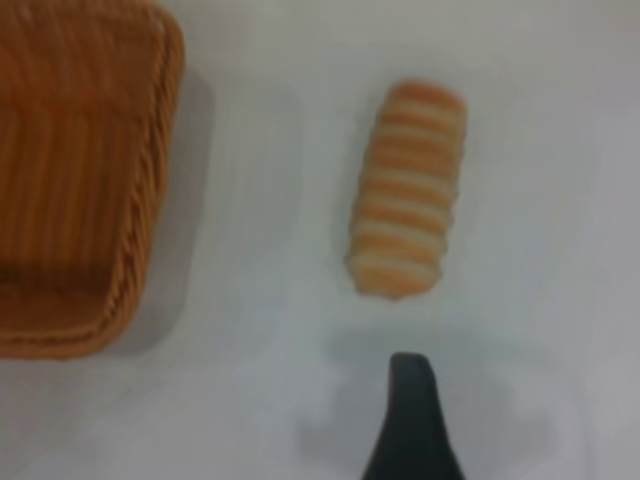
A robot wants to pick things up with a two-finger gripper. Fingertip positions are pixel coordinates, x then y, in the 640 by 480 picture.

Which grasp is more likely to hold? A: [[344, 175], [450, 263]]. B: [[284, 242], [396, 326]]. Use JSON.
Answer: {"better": "A", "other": "slips"}

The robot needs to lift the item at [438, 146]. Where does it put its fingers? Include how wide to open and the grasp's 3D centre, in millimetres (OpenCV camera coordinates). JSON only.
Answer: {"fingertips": [[341, 180], [466, 208]], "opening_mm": 84, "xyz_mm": [59, -33, 402]}

